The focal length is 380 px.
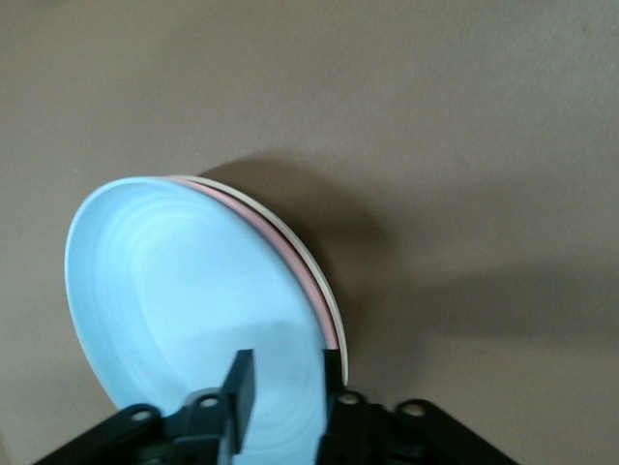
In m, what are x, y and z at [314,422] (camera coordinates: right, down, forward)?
(0.001, 0.099, 0.196)

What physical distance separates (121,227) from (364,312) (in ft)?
0.47

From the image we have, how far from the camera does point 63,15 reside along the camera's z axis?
10.07 inches

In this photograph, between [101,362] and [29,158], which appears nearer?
[101,362]

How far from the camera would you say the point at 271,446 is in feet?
0.68

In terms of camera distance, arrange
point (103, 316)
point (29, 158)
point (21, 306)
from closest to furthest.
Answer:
point (103, 316) → point (29, 158) → point (21, 306)

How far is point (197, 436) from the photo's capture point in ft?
0.31

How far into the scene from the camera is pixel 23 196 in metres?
0.32

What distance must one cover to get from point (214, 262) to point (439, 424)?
0.14 m

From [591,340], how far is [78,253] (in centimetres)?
26.2

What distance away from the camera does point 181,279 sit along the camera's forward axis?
0.730ft

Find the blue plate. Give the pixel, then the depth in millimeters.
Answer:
(185, 301), 226 millimeters

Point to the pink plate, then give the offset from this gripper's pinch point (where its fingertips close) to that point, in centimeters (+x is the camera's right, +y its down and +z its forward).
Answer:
(291, 256), offset (0.1, -4.9, 1.0)

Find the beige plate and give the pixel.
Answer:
[316, 266]

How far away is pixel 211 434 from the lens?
0.10 meters

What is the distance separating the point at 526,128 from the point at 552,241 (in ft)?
0.16

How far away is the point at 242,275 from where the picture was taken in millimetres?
201

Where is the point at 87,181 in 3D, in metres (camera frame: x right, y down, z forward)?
(-0.169, -0.039, 0.279)

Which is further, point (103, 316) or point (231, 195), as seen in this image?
point (103, 316)

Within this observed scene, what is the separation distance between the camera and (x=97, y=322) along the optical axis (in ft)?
0.77
